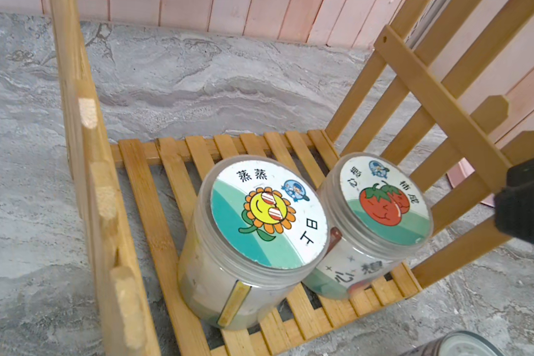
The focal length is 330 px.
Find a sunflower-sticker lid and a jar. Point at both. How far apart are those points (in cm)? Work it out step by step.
Sunflower-sticker lid: pixel (268, 215), depth ≈ 19.1 cm
Jar: pixel (373, 201), depth ≈ 22.8 cm
Difference across the image ≈ 7.5 cm
Depth difference = 22.8 − 19.1 = 3.7 cm
Total distance = √(difference across the image² + depth difference²) = √(7.5² + 3.7²) = 8.4 cm
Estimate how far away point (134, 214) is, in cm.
28.1
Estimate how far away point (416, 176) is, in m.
0.308
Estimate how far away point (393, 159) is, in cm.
32.5
